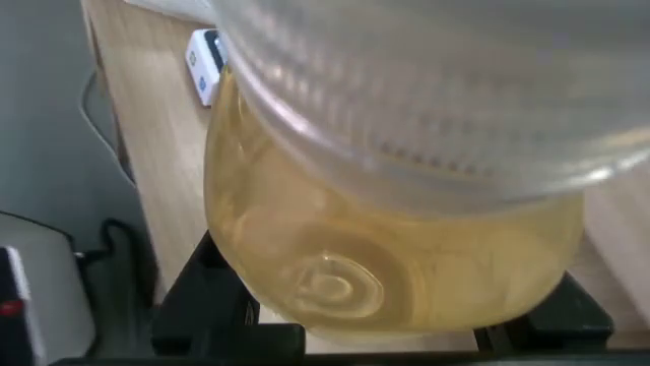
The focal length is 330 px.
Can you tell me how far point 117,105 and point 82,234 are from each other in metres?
0.70

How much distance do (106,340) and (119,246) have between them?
0.804 ft

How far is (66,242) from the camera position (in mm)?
771

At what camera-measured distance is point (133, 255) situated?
0.95m

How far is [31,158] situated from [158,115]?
81.8 cm

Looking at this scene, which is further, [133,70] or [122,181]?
[122,181]

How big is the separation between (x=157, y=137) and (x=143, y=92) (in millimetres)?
71

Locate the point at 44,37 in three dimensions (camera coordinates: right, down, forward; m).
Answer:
(-0.964, -0.499, 1.138)

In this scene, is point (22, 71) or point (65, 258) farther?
point (22, 71)

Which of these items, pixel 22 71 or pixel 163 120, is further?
pixel 22 71

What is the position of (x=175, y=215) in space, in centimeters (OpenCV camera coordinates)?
(-17.0, 3.8, 37.9)

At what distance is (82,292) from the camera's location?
76.4 centimetres

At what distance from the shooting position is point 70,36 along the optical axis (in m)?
1.19

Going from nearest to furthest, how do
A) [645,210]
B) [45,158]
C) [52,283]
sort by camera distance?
[645,210] < [52,283] < [45,158]

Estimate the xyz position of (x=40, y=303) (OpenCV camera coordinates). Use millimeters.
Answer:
(-588, 254, 683)

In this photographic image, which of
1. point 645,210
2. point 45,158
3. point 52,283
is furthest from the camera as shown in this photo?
point 45,158

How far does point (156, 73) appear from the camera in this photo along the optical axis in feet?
1.49

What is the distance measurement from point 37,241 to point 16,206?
252 mm

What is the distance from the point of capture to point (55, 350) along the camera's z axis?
26.55 inches

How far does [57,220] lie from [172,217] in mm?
777

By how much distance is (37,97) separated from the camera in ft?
3.39

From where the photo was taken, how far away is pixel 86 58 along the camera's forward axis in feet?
3.87

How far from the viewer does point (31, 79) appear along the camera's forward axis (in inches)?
41.36
